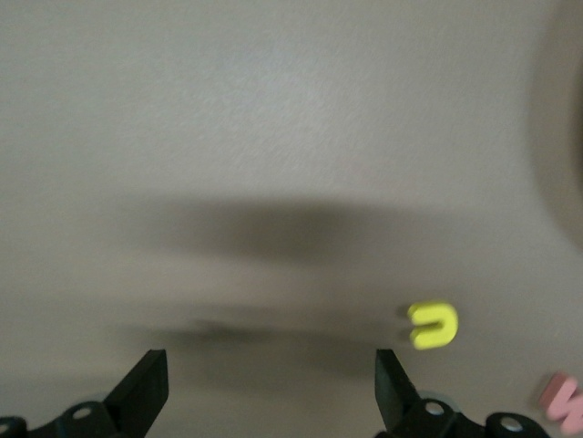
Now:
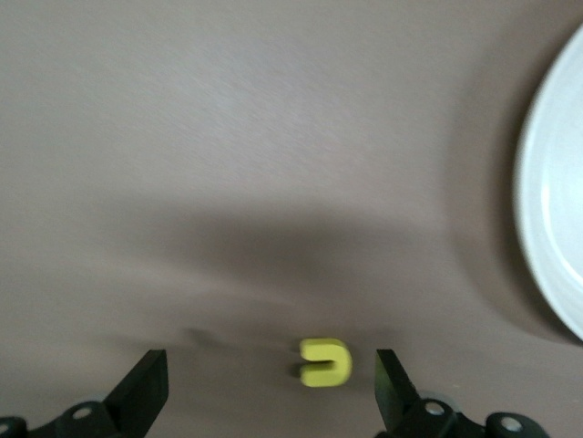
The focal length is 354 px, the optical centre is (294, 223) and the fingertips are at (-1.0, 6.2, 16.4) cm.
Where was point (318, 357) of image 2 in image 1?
[427, 318]
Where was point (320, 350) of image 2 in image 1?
[428, 312]
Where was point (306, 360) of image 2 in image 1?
[413, 324]
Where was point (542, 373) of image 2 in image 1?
out of view
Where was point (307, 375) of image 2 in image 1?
[418, 337]
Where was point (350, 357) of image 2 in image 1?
[457, 314]
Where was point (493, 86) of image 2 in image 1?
[572, 35]
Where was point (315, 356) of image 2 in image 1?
[424, 318]
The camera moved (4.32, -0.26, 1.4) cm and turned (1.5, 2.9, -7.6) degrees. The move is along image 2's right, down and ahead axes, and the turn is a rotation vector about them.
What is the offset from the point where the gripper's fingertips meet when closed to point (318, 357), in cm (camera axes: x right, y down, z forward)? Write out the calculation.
In image 1: (427, 318)
Lens distortion: small
Without the rotation = (427, 318) rotated by (-1.5, -2.9, 7.6) degrees = (394, 342)
Parallax in x = 394 - 318 = 76 px
Pixels from centre = 394 - 294 = 100 px
Depth = (focal length * move right - pixels from centre * move ahead) / parallax = (354 * 4.32 - 100 * 1.4) / 76 = (1529.28 - 140) / 76 = 1389.28 / 76 = 18.3 cm
Right of the camera = (x - centre x) * depth / focal length = (318 - 294) * 18.3 / 354 = 1.2 cm
Down from the camera = (y - centre y) * depth / focal length = (357 - 223) * 18.3 / 354 = 6.9 cm
From the fingertips = (right, down, depth) - fingertips = (1.2, 6.9, 18.3) - (-1.0, 6.2, 16.4) = (2.2, 0.7, 1.9) cm
Would closing now pinch that exact spot? no
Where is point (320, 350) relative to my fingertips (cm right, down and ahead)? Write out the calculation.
In image 1: (428, 312)
Lens distortion: small
Without the rotation = (428, 312) rotated by (-1.5, -2.9, 7.6) degrees = (396, 336)
Parallax in x = 396 - 320 = 76 px
Pixels from centre = 396 - 294 = 102 px
Depth = (focal length * move right - pixels from centre * move ahead) / parallax = (354 * 4.32 - 102 * 1.4) / 76 = (1529.28 - 142.8) / 76 = 1386.48 / 76 = 18.2 cm
Right of the camera = (x - centre x) * depth / focal length = (320 - 294) * 18.2 / 354 = 1.3 cm
Down from the camera = (y - centre y) * depth / focal length = (350 - 223) * 18.2 / 354 = 6.5 cm
From the fingertips = (right, down, depth) - fingertips = (1.3, 6.5, 18.2) - (-1.0, 6.2, 16.4) = (2.3, 0.3, 1.8) cm
Would closing now pinch that exact spot? no
